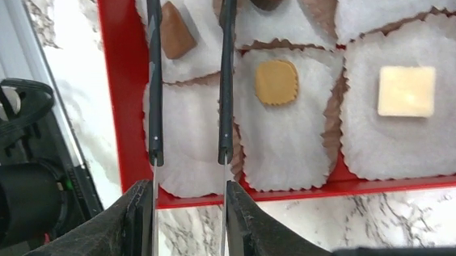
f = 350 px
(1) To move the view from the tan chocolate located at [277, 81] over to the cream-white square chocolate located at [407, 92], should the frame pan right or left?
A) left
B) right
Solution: B
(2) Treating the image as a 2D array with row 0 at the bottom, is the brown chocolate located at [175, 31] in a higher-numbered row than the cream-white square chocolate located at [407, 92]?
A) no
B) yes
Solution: B
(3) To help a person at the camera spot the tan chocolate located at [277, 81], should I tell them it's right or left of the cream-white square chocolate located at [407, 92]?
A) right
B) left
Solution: B
